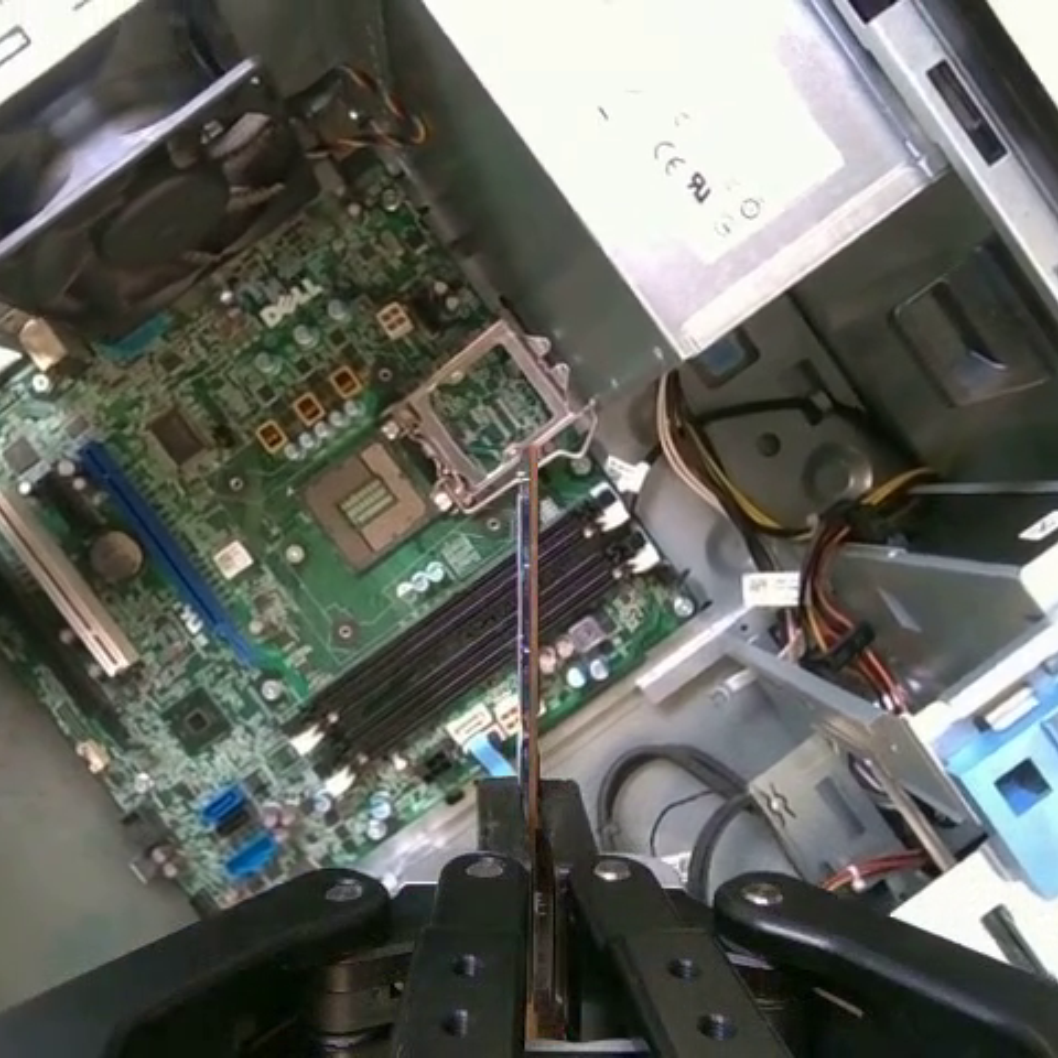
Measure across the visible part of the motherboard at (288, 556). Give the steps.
True span ~ 24.7 cm
Edges: (43, 702), (565, 393)
Apparent span = sqrt((565 - 43)**2 + (702 - 393)**2) = 607 px
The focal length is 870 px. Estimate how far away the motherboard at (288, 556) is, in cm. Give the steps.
Distance = focal length * true span / apparent span = 870 * 24.7 / 607 = 35.4 cm
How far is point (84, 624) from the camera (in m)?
0.34
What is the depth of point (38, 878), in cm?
29.9
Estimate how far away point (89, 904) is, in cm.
31.1
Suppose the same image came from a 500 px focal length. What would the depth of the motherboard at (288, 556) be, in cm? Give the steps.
Distance = focal length * true span / apparent span = 500 * 24.7 / 607 = 20.3 cm
